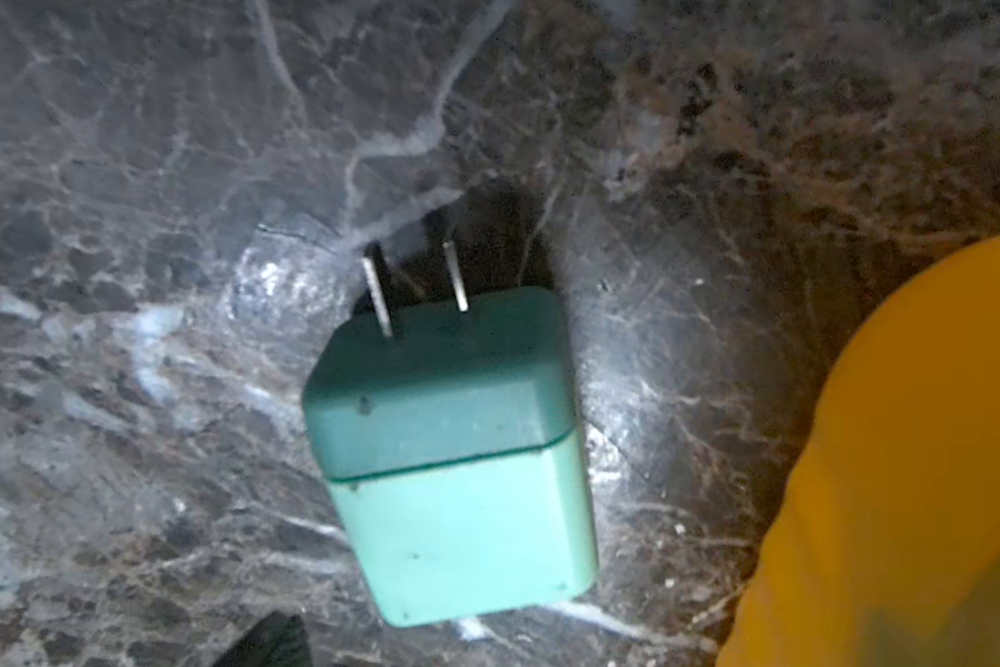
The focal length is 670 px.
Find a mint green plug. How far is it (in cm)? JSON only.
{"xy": [437, 409], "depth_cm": 9.6}
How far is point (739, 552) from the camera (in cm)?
14.5
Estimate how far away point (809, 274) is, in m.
0.123
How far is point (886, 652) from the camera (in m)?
0.077
